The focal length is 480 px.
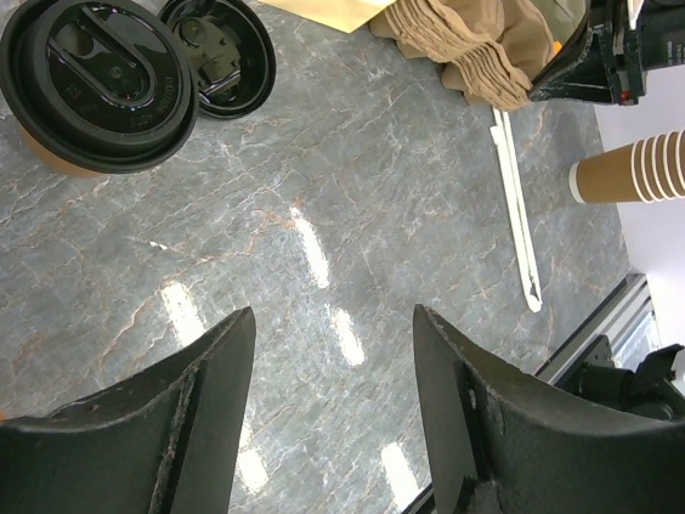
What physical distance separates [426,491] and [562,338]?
12.32 inches

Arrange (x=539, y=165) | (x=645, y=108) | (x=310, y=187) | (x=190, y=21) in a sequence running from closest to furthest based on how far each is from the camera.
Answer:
(x=190, y=21)
(x=310, y=187)
(x=539, y=165)
(x=645, y=108)

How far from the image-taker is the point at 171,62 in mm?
240

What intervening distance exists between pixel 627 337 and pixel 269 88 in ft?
2.393

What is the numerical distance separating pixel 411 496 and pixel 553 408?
0.446 m

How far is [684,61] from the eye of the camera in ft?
1.230

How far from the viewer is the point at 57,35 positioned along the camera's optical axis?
206mm

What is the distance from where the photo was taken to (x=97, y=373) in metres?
0.300

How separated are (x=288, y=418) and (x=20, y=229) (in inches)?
9.23

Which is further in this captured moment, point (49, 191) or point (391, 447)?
point (391, 447)

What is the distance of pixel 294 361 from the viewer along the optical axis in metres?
0.392

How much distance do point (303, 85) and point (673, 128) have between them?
64.3cm

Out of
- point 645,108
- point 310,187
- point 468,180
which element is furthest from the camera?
point 645,108

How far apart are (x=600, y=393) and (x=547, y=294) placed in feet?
0.475

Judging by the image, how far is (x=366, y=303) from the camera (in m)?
0.444

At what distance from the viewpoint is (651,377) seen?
1.865ft

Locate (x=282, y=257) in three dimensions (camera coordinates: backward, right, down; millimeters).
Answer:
(-391, -49, 0)

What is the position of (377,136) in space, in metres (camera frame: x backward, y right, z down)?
(-0.465, 0.033, -0.117)

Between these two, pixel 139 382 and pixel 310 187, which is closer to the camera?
pixel 139 382

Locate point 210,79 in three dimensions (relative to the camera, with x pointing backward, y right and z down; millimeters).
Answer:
(-343, -96, -129)

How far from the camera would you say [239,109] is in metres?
0.350

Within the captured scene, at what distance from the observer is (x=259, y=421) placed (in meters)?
0.369

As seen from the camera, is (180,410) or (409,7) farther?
(409,7)
